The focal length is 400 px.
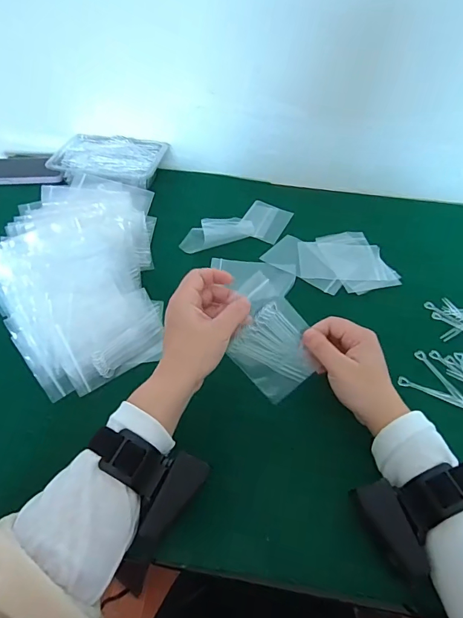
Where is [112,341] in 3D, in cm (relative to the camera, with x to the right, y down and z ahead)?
(-13.3, 3.7, 45.0)

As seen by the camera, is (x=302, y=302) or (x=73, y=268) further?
(x=302, y=302)

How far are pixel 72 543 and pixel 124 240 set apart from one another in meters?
0.342

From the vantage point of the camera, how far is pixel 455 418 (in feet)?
1.380

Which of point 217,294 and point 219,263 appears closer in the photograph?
point 217,294

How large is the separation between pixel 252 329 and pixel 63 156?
47.3cm

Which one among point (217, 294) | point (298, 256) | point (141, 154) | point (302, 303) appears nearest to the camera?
point (217, 294)

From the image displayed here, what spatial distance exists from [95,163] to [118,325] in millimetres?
332

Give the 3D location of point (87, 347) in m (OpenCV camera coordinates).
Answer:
(-0.156, 0.042, 0.434)

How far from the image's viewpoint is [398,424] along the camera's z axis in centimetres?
35.0

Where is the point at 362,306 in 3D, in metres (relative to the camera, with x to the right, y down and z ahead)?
(0.171, -0.004, 0.521)

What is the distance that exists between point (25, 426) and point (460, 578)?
0.721 metres

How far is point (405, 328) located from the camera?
1.621ft

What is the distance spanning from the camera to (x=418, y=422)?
350mm

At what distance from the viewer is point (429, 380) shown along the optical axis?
0.456m

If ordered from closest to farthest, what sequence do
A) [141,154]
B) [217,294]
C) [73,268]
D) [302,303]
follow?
[217,294] < [73,268] < [302,303] < [141,154]

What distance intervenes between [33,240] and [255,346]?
0.292 metres

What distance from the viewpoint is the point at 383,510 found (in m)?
0.318

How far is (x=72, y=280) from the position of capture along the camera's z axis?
450mm

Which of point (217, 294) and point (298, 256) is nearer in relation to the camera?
point (217, 294)

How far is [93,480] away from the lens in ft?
0.988

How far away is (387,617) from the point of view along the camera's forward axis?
39.4 centimetres

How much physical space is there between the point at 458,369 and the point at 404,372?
0.061m
